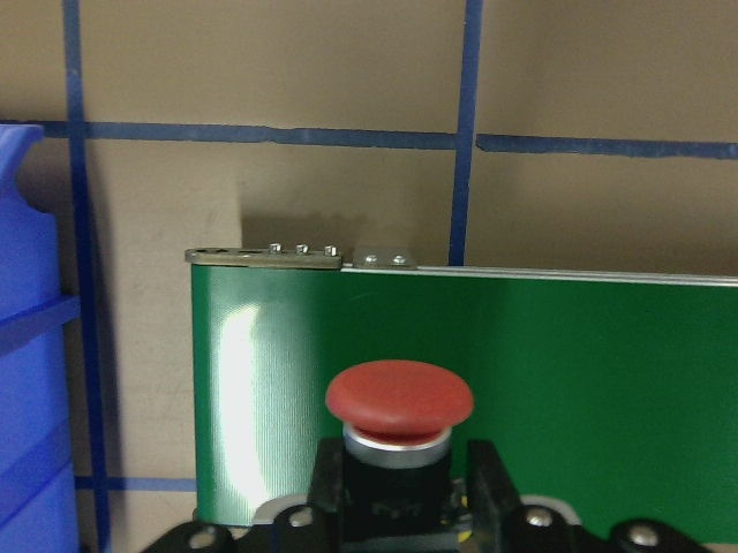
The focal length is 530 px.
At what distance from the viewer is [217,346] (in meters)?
0.284

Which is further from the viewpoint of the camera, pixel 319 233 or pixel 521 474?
pixel 319 233

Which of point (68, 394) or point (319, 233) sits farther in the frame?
point (68, 394)

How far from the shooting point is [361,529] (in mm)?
109

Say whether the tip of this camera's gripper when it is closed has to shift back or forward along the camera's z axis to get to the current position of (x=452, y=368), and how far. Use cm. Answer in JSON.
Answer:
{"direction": "forward", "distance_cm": 12.7}

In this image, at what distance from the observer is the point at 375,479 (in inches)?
5.28

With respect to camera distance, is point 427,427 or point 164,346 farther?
point 164,346

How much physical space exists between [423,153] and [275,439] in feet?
0.625

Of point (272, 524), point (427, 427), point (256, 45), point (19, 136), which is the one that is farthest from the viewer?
point (256, 45)

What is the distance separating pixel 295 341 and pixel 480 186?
0.151 meters

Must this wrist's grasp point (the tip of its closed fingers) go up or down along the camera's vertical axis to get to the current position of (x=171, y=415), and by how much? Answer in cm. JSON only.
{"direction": "down", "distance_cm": 3.7}

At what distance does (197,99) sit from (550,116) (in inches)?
8.47

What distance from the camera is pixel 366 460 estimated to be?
0.135m

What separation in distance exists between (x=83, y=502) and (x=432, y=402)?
0.354m

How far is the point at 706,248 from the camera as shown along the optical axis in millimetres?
343

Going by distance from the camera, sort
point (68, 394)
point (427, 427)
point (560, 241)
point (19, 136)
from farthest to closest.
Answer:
point (68, 394), point (560, 241), point (19, 136), point (427, 427)

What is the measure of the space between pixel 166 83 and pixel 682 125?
315 mm

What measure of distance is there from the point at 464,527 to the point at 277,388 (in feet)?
0.632

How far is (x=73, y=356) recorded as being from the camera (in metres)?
0.359

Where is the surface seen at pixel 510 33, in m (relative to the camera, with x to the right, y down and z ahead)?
(0.082, -0.146, 0.317)

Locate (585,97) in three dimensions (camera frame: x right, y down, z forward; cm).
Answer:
(12.9, -11.0, 32.4)

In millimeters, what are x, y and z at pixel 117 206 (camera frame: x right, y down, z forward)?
(-161, -46, 339)

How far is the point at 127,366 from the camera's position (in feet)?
1.184

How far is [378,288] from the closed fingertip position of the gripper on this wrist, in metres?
0.128

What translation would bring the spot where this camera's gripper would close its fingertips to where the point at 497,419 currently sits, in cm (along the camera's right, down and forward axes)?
(5.6, 2.0, 13.3)

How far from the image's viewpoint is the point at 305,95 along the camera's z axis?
324 mm

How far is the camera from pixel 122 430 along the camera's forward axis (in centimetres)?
37.0
